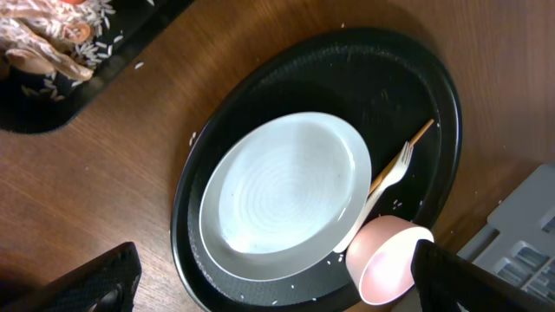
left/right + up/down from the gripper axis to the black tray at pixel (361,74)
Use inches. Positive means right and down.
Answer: 3.2, -0.9
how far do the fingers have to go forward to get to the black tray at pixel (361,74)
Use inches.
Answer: 8.3
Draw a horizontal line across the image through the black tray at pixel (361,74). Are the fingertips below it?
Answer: yes
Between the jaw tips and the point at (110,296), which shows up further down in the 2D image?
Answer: the point at (110,296)
